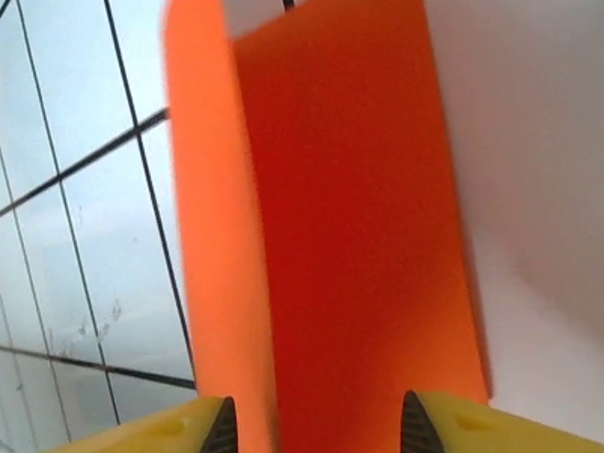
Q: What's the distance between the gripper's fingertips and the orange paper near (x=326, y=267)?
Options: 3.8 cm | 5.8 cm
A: 5.8 cm
